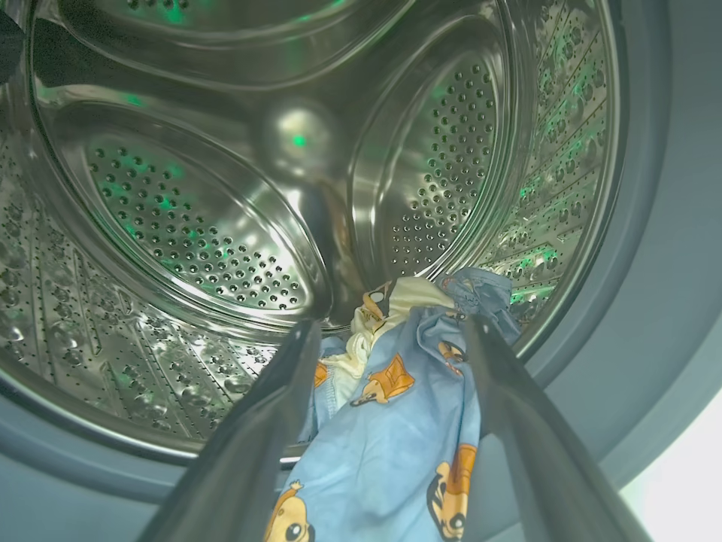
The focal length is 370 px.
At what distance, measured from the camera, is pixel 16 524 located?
13.4 centimetres

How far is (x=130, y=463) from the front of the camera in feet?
0.619

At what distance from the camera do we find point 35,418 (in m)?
0.168

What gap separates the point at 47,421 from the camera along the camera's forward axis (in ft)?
0.565

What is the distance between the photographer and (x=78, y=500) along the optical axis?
15.9 centimetres

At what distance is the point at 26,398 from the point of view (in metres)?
0.171
